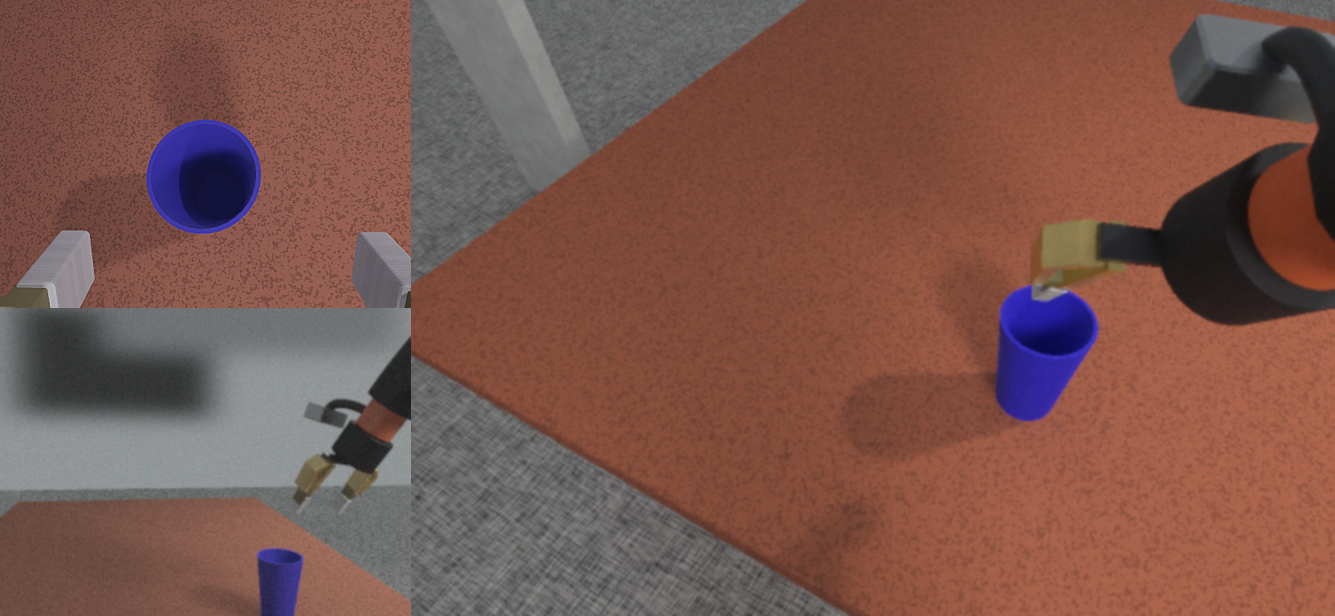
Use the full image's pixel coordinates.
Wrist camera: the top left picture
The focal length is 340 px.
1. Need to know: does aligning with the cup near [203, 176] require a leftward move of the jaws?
Yep
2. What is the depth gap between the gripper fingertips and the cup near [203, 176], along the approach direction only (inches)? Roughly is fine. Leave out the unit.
8
